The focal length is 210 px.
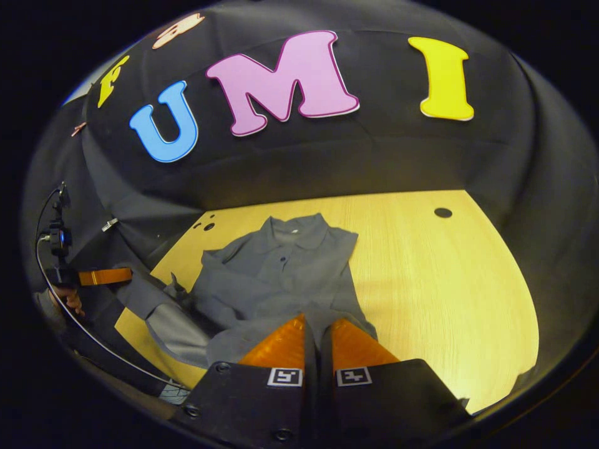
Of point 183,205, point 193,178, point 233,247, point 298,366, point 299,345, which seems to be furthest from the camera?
point 183,205

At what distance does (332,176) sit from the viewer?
59.6cm

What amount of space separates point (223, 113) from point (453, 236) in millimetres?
711

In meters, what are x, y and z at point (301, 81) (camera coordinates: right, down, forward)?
(-0.003, -0.391, 0.364)

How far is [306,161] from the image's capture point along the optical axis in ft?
1.865

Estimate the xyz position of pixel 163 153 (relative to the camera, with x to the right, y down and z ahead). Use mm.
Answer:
(-504, -299, 568)

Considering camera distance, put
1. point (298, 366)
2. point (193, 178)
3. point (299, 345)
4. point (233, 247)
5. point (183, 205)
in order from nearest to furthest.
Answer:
1. point (298, 366)
2. point (299, 345)
3. point (233, 247)
4. point (193, 178)
5. point (183, 205)

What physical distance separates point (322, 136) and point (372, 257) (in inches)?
14.65

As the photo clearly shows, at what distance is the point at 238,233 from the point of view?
2.153 ft

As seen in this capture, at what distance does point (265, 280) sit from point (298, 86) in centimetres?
53.2

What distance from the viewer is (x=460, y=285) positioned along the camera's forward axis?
0.890 feet

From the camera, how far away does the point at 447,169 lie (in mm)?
467

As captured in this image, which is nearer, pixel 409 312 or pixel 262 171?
pixel 409 312

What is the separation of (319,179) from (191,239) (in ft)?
1.827

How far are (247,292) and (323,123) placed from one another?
1.631ft

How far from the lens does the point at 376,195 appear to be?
61.9cm

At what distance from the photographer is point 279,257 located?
492mm

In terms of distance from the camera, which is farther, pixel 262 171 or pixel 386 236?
pixel 262 171

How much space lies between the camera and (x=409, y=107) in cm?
35.6

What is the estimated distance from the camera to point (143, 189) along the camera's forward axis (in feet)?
2.488

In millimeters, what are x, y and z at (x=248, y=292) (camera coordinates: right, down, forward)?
(-113, 168, 404)

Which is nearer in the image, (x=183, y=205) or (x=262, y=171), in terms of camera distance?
(x=262, y=171)

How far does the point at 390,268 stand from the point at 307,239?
23.3 centimetres
